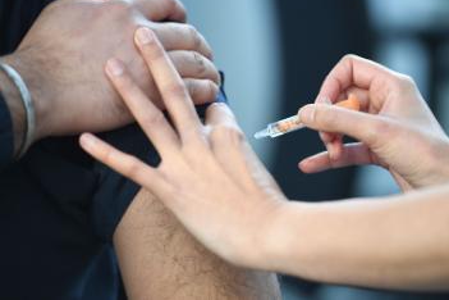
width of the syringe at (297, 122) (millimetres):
10
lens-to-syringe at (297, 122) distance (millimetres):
1146
